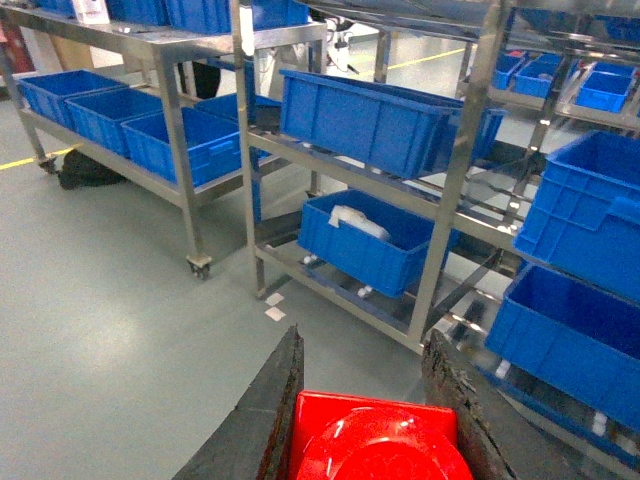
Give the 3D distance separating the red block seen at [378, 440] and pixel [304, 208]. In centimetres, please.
131.2 cm or so.
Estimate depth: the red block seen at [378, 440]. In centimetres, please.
Somewhere near 7.0 cm.
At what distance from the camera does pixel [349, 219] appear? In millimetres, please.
It's about 1267 mm away.
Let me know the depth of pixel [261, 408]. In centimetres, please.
Somewhere near 7.0 cm.
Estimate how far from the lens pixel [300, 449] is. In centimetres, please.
It's 8.0 cm away.
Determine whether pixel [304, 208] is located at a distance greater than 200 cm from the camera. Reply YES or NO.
NO
